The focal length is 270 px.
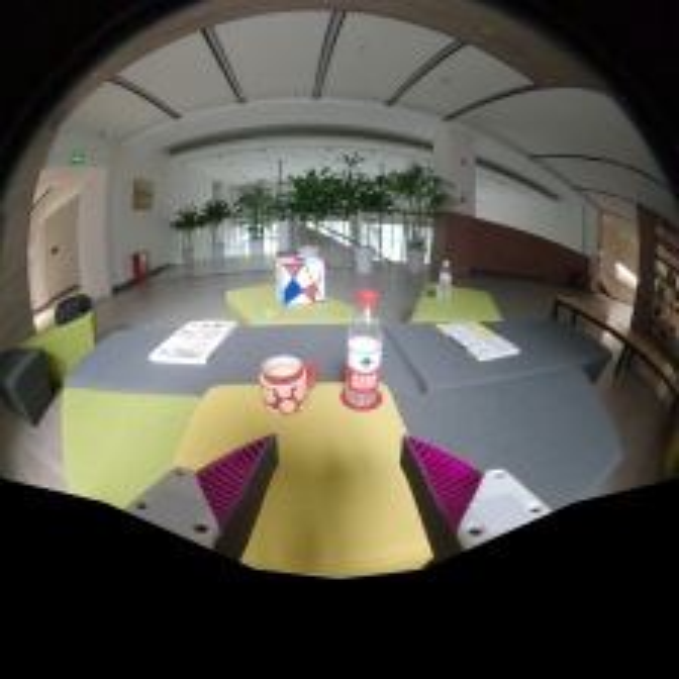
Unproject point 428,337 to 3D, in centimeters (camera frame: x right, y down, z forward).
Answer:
(33.7, -0.3, 96.8)

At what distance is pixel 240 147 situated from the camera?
192.13 inches

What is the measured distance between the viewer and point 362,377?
1.609ft

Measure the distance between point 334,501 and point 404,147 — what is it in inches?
270.16

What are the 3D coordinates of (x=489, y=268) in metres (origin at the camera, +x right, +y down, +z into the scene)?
(3.224, -1.519, 4.922)

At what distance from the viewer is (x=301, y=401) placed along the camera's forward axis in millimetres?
500

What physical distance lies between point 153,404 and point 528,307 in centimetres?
430.3

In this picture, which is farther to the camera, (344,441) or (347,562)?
(344,441)

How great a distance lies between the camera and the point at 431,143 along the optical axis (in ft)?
15.872

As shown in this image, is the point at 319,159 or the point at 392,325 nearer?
the point at 392,325

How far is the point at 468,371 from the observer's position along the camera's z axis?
0.746m

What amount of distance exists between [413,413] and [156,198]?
667.9cm

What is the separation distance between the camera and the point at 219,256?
6085 mm

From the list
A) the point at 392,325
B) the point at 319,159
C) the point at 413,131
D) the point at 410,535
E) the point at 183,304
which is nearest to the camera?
the point at 410,535

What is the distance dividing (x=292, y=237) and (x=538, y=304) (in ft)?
15.879

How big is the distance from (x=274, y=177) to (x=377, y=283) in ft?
25.789

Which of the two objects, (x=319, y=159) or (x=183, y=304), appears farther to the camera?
(x=319, y=159)

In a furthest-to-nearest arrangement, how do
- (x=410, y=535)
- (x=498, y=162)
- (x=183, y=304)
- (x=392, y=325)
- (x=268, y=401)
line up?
(x=498, y=162) > (x=183, y=304) > (x=392, y=325) > (x=268, y=401) > (x=410, y=535)

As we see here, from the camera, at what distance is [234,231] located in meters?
6.885

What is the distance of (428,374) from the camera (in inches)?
28.91

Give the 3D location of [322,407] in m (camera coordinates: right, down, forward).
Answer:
(-0.034, 0.139, 0.522)

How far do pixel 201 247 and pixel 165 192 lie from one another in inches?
89.03

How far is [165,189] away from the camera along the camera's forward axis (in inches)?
179.60
